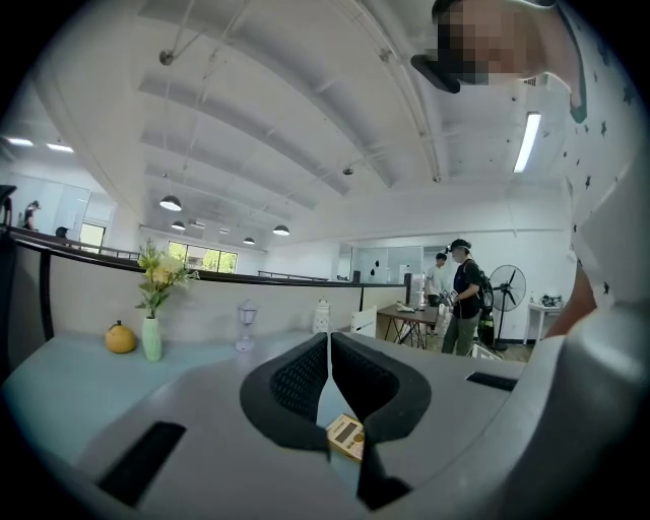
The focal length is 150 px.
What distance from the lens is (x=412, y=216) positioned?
3270 mm

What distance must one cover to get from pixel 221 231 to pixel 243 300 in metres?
5.607

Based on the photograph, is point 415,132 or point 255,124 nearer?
point 415,132

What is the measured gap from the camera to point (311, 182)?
3833 mm

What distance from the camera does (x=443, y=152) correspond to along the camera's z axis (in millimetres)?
2091

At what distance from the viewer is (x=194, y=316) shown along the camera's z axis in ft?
1.423

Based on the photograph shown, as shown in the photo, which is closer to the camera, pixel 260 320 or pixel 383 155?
pixel 260 320

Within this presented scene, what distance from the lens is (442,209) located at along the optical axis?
2.824m

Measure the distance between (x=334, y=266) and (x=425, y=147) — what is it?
3662mm

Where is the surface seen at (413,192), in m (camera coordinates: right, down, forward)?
(2.142, -1.598, 3.295)

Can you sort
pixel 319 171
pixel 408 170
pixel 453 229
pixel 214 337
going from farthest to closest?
pixel 319 171 > pixel 408 170 > pixel 453 229 > pixel 214 337

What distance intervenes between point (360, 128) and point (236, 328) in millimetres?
3283

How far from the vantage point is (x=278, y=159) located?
3.188 m

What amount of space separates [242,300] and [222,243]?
553.9cm

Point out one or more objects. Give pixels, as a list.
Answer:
- calculator [347,437]
- person [466,295]
- fan [506,288]
- yellow fruit [119,336]

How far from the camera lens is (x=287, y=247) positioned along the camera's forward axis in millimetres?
5719

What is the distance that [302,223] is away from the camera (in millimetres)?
5602

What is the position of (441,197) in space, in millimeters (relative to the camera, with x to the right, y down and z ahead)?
(2584, -1354, 2849)
